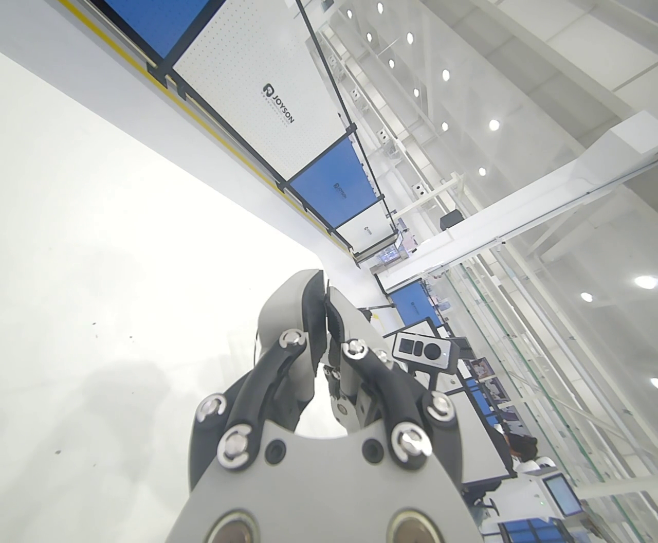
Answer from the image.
Prompt: Give me the range from the camera to the surface at (203, 126).
Response: 5.6 feet

Prompt: Give me the range from the camera to the surface at (311, 66).
Response: 5.4 feet

Prompt: Give me the range from the camera to the surface at (439, 43).
Response: 12.1 feet

Prompt: Give me the range from the camera to the surface at (564, 134).
Response: 8.9 feet

Prompt: Give me the range from the camera to the surface at (116, 531).
Response: 0.5 feet

Prompt: Give me the range from the camera to the surface at (506, 203).
Response: 10.2 feet

